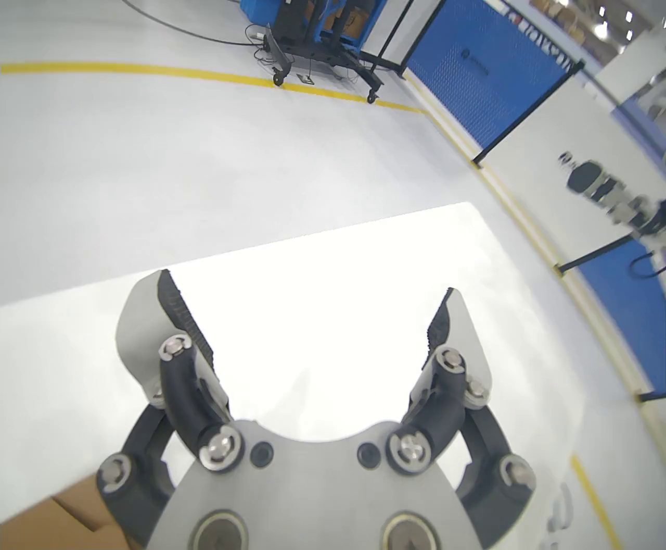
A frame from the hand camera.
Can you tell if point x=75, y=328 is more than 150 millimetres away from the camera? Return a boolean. true
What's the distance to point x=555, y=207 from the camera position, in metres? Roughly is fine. 2.29
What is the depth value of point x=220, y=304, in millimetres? 267
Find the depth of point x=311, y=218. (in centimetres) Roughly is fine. 126
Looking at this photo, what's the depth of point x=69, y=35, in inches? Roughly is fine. 45
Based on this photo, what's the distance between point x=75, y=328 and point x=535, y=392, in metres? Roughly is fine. 0.73
